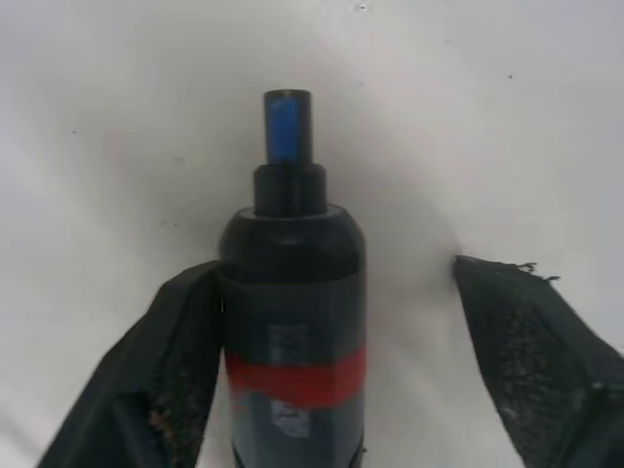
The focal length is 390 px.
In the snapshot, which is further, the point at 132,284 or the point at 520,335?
the point at 132,284

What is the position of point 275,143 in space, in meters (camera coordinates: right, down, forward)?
(-0.007, -0.018, 0.077)

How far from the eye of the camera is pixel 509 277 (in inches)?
3.04

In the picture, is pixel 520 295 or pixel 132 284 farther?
pixel 132 284

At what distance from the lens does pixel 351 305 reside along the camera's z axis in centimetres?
8.0

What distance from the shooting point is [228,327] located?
3.30 inches

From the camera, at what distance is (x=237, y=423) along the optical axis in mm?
85

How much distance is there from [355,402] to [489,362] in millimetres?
30

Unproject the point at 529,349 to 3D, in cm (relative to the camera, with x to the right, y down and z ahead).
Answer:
(3.9, 2.0, 6.8)

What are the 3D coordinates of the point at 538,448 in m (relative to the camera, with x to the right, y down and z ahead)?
(0.039, 0.037, 0.066)

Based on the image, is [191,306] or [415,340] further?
[415,340]

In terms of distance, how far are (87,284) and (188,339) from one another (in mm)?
49

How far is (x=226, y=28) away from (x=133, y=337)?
0.236ft

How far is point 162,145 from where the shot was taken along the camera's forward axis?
0.096 meters

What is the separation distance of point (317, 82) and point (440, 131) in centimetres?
3.3

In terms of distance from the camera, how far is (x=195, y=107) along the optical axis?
94 mm

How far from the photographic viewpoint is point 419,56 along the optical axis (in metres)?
0.092

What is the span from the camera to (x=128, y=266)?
103 millimetres

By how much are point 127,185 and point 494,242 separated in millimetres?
97

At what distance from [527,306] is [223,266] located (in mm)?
59

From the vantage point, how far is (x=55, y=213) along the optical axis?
0.101 m
